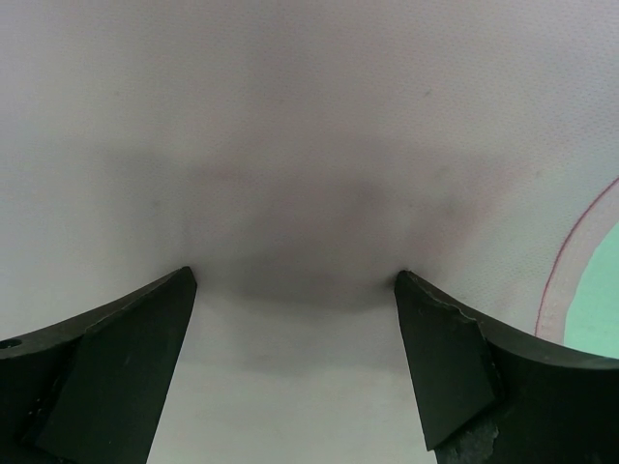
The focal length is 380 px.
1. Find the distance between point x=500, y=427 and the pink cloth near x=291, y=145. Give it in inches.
3.8 in
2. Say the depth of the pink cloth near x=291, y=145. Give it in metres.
0.128 m
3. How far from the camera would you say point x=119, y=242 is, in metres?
0.144 m
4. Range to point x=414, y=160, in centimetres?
12.9 cm
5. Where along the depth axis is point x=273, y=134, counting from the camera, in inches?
5.0 in
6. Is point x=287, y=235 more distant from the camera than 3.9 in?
yep
